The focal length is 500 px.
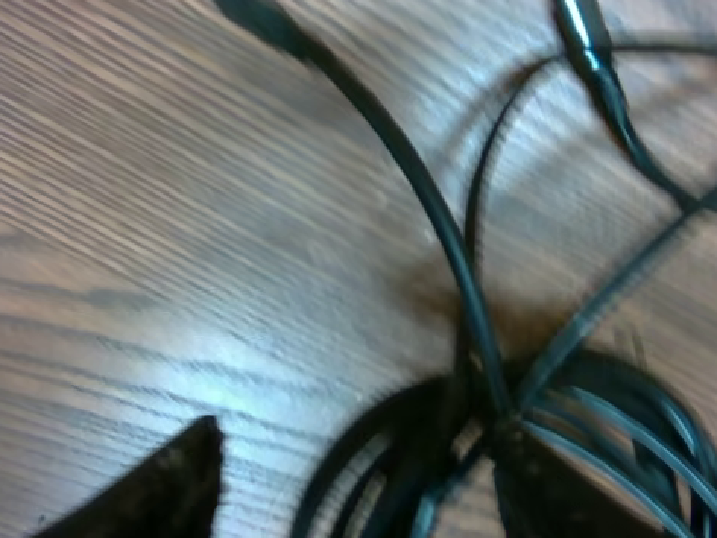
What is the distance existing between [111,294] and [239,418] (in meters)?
0.065

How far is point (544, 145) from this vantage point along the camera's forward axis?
0.512 ft

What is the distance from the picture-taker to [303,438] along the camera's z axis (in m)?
0.188

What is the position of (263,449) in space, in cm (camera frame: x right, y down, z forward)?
(-3.7, 6.9, 19.0)

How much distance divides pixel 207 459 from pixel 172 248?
4.02 inches

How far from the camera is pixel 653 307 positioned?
0.553 feet

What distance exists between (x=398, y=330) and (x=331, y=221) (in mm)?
45

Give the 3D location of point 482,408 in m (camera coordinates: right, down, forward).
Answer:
(0.043, 0.048, 0.169)

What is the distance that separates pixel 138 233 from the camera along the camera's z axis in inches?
6.67

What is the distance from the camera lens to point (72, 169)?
16.4 centimetres

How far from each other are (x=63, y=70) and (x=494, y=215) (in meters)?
0.146

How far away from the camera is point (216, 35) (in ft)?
0.498

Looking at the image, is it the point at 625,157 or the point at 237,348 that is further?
the point at 237,348

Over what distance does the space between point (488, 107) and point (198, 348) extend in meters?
0.130

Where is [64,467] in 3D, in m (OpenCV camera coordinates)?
(-0.117, 0.079, 0.196)

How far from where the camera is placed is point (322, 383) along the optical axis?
0.181m

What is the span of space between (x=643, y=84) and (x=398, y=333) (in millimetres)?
111

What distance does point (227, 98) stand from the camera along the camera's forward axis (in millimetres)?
156

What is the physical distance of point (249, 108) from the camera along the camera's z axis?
157 mm

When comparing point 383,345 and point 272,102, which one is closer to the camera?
point 272,102

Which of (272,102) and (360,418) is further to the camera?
(360,418)
